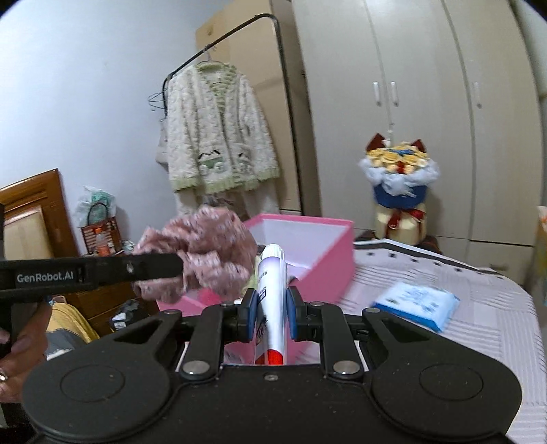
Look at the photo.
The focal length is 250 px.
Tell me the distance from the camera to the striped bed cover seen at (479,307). 304 mm
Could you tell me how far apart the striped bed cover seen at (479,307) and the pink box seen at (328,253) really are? 285 mm
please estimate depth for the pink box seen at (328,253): 340 mm
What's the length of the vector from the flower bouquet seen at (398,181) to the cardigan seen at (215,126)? 814 mm
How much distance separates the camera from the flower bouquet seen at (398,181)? 697 mm
